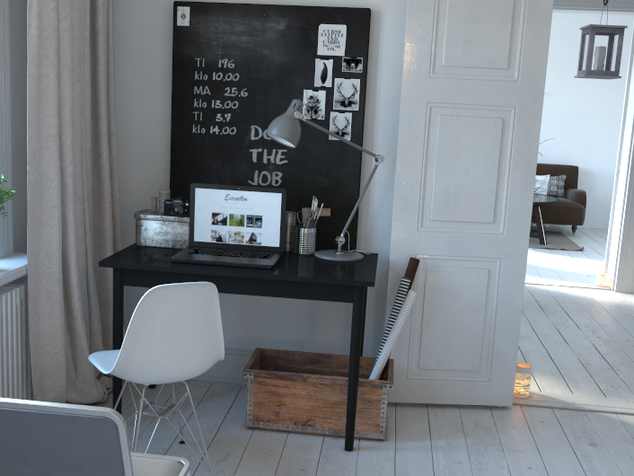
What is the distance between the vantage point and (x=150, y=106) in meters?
3.99

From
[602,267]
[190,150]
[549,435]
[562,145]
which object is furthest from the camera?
[562,145]

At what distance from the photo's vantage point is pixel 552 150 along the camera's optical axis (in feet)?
35.0

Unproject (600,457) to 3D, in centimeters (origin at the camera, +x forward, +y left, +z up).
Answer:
(349, -124, -96)

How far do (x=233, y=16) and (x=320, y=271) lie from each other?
135 centimetres

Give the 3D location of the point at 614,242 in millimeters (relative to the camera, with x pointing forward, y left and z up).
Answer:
(6944, -2576, -36)

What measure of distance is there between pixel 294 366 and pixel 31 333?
122 centimetres

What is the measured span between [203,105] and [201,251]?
779 mm

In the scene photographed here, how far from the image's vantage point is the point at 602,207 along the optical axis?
35.1 feet

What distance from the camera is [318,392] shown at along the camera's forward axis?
3511mm

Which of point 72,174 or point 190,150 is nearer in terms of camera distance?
point 72,174

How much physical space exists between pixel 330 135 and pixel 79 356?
150 centimetres

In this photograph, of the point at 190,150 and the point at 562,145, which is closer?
the point at 190,150

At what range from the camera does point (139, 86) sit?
3978mm

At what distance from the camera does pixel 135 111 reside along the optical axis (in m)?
4.00

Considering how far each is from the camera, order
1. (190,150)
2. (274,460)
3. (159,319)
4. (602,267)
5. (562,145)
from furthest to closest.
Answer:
(562,145), (602,267), (190,150), (274,460), (159,319)

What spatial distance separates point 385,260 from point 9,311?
5.88ft

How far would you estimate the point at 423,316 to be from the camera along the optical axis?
3873mm

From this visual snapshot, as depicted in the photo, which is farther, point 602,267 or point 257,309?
point 602,267

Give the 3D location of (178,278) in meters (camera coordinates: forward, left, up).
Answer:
(3.36, 0.59, -0.17)

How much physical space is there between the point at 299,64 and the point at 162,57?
696 millimetres

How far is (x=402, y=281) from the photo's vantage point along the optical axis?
12.1ft

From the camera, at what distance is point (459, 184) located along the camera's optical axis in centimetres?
377
